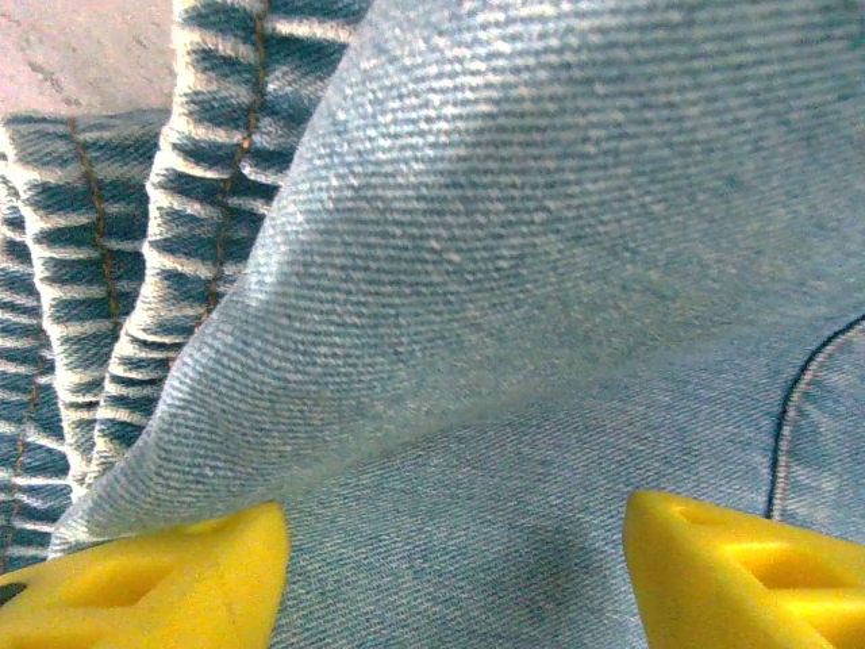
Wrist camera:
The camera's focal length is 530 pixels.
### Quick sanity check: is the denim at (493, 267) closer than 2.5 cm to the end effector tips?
no

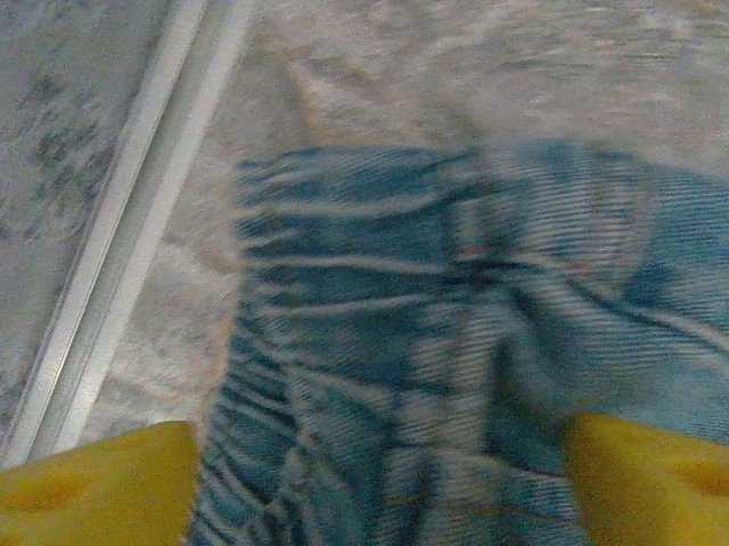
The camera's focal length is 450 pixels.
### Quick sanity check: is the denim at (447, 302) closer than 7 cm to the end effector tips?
yes

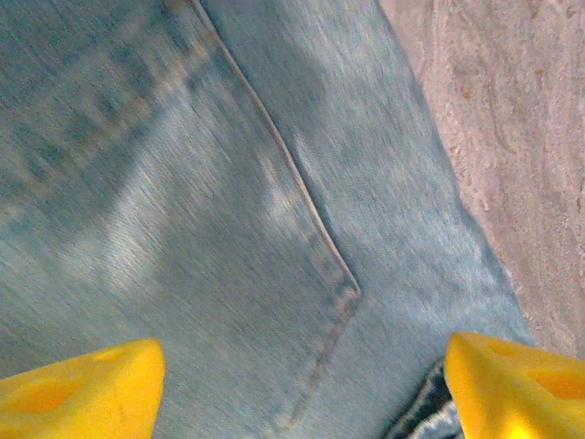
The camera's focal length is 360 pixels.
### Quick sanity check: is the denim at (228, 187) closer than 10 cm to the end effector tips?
yes

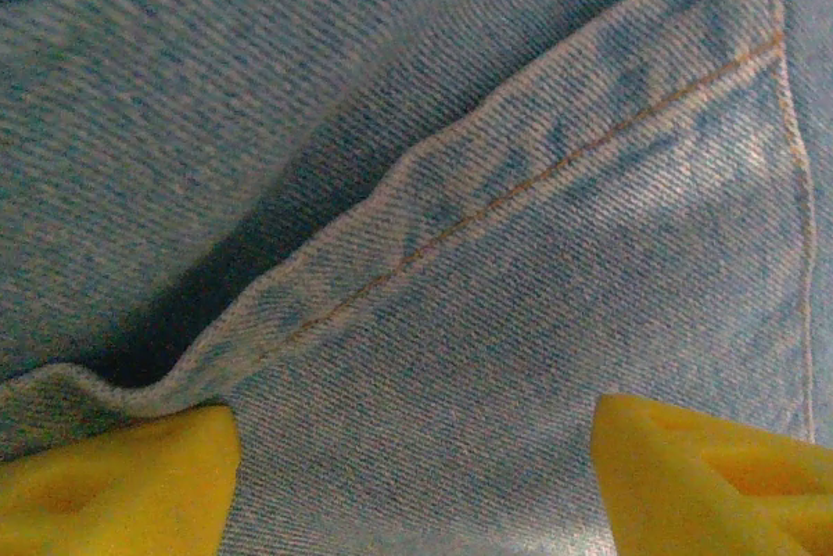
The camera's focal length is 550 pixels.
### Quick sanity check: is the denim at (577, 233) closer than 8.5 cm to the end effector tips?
yes

